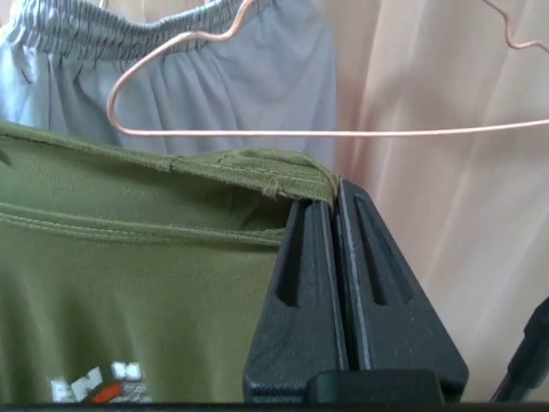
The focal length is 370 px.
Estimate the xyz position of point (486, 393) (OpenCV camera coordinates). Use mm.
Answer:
(376, 332, 620)

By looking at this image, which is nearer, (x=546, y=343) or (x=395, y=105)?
(x=546, y=343)

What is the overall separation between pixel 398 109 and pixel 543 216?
0.23 m

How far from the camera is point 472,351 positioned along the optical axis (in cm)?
59.1

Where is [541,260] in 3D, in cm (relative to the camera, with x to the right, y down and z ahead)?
(35.8, 7.3, 46.4)

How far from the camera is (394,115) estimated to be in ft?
1.63

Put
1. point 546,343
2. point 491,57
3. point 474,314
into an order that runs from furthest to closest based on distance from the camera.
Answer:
point 474,314 → point 491,57 → point 546,343

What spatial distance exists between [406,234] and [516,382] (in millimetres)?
295

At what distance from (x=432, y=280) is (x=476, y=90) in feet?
0.99

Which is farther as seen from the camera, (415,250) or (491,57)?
(415,250)

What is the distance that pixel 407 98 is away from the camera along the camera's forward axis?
1.558 feet

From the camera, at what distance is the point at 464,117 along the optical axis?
447 mm

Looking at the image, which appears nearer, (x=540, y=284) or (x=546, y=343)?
(x=546, y=343)

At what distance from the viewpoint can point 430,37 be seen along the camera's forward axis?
0.43 meters

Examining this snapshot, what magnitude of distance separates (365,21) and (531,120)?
9.30 inches

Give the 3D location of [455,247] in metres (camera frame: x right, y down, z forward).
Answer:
(0.272, 0.063, 0.533)

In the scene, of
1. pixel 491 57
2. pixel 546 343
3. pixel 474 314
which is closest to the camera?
pixel 546 343

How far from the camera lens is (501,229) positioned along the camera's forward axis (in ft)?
1.58

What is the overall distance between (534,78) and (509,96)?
31 millimetres

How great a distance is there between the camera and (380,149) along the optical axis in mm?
530

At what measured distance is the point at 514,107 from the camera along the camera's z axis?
1.353ft

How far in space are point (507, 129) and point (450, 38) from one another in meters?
0.13

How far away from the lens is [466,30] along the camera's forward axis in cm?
40.5
